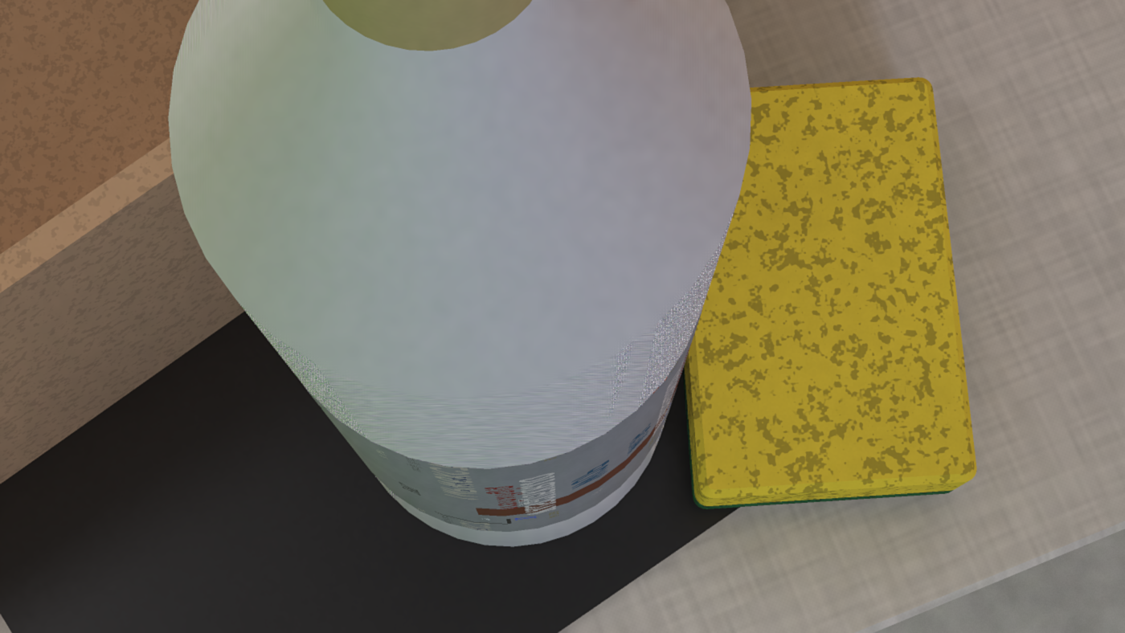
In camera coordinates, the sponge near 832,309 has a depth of 47.3 cm.
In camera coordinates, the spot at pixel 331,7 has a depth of 20.5 cm.
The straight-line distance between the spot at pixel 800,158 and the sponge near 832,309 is 4.2 cm.
